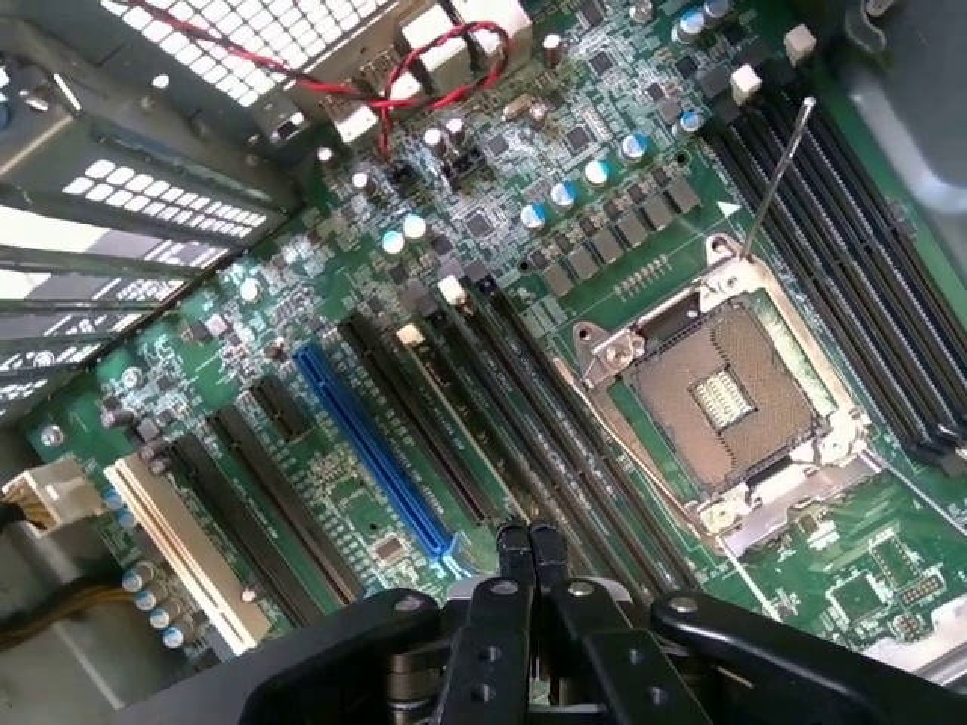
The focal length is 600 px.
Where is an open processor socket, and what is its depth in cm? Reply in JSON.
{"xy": [729, 396], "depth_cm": 21.4}
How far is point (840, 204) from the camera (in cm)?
20.2
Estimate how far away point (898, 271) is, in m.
0.206
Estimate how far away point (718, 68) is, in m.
0.198
